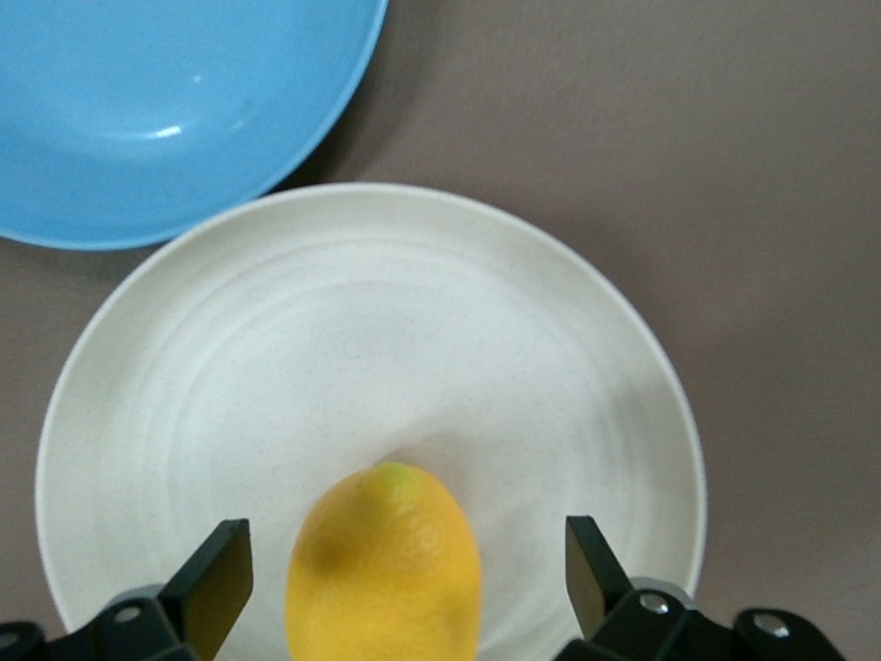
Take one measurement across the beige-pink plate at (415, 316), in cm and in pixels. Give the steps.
True size ≈ 20.8 cm
Opposite edges: (44, 422), (694, 422)
Size in the image = 694 − 44 = 650 px
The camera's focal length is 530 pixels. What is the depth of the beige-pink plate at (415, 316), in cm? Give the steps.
Distance = focal length × true size ÷ size in the image = 530 × 20.8 ÷ 650 = 17.0 cm
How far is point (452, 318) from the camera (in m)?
0.179
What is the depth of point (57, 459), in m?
0.172
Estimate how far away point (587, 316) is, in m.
0.175
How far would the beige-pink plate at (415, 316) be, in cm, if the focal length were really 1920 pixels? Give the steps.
Distance = focal length × true size ÷ size in the image = 1920 × 20.8 ÷ 650 = 61.4 cm
